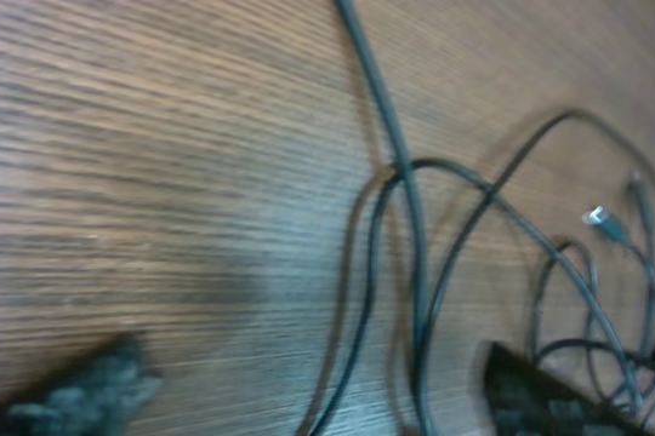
The gripper tips — how far from the small plug at column 603, row 219 in cm? No need to be exact. The distance from the fingertips to the small plug at column 603, row 219 is 23 cm.
